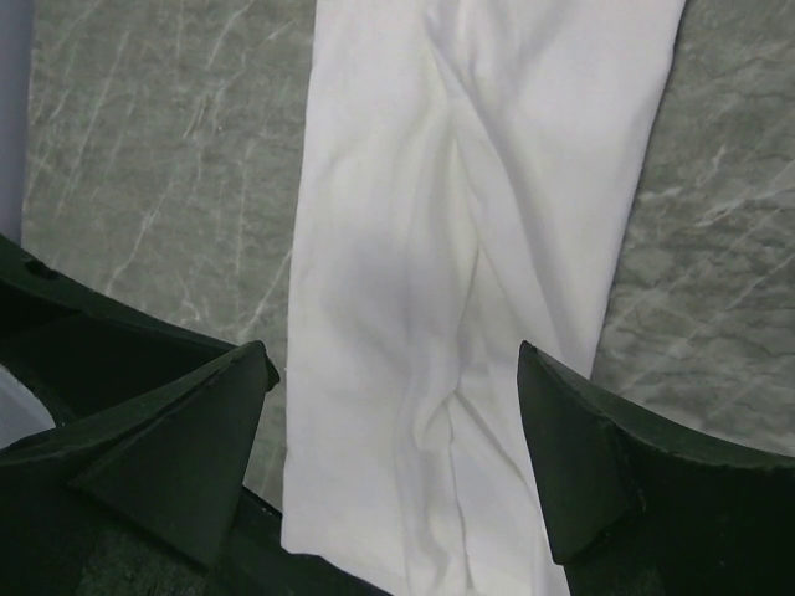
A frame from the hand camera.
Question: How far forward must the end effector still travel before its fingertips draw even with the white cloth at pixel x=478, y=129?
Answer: 14.3 cm or so.

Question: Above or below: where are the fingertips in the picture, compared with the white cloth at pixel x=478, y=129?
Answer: In the picture, the fingertips are below the white cloth at pixel x=478, y=129.

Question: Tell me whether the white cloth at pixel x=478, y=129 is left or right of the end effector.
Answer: The answer is right.

